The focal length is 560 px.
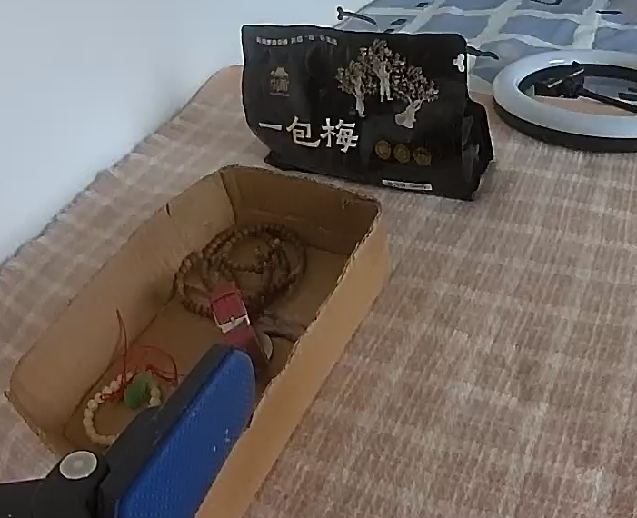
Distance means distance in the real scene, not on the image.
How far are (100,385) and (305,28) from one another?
1.130 feet

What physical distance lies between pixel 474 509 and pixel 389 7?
96.2 cm

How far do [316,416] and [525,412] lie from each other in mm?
129

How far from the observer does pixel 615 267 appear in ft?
1.220

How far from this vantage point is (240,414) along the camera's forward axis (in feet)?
0.373

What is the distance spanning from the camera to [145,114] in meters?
0.689

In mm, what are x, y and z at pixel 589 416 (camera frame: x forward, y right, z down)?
(295, 153, 98)

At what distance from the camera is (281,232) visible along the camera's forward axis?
468mm

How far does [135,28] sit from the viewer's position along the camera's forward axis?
0.635m

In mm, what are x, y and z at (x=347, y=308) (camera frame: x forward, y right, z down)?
(366, 18, 32)

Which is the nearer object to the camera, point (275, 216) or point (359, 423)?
point (359, 423)

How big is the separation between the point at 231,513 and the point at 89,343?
0.172 metres

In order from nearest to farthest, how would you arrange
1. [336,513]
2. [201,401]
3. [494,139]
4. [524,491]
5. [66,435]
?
[201,401] < [524,491] < [336,513] < [66,435] < [494,139]

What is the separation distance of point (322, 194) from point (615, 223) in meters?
0.240

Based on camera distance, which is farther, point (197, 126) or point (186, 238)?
point (197, 126)

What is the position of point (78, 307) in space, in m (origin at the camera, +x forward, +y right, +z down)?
(0.383, -0.178, 0.039)

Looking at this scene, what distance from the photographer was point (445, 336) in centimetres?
37.0

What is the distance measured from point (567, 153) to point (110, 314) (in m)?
0.434

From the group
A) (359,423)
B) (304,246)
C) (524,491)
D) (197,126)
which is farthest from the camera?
(197,126)

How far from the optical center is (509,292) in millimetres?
383

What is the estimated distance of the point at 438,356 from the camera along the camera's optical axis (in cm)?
35.8

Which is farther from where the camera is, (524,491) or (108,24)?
(108,24)

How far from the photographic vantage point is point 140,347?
41.7cm
